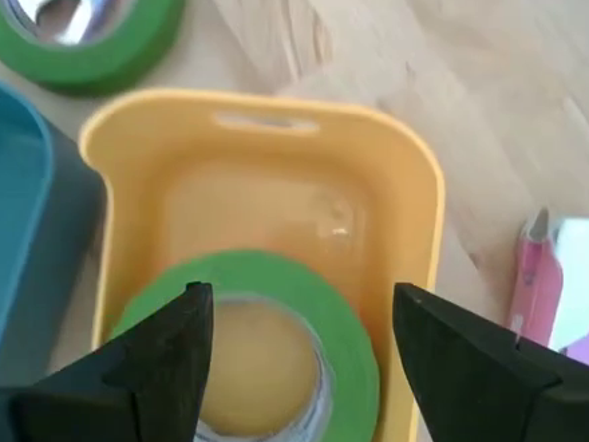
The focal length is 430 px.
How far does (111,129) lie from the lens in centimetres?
17.2

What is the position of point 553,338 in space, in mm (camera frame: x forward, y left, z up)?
(209, -122, -55)

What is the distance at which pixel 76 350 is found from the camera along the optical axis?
0.242 meters

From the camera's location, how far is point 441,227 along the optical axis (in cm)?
16.0

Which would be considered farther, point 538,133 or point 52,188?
point 538,133

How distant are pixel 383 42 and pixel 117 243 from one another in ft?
0.594

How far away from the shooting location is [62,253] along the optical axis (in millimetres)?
201

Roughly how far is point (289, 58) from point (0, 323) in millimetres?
194

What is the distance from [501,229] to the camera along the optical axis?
243mm

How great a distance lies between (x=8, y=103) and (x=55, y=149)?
0.041 meters

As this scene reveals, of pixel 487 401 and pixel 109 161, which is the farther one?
pixel 109 161

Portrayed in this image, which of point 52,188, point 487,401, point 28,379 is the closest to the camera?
point 487,401

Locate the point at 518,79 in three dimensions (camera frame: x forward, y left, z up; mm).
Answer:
(249, -124, 78)

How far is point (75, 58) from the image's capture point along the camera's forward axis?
0.223 m

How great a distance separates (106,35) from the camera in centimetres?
22.5

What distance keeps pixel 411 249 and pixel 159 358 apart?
13.5 cm

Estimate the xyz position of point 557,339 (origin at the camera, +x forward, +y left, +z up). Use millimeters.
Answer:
(209, -123, -56)

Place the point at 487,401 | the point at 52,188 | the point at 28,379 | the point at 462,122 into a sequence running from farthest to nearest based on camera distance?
the point at 462,122 → the point at 28,379 → the point at 52,188 → the point at 487,401

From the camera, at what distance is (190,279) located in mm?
181

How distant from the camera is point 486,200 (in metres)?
0.244

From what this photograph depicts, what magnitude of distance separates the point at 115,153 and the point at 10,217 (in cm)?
10.9

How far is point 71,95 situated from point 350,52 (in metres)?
0.161

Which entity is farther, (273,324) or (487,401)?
(273,324)
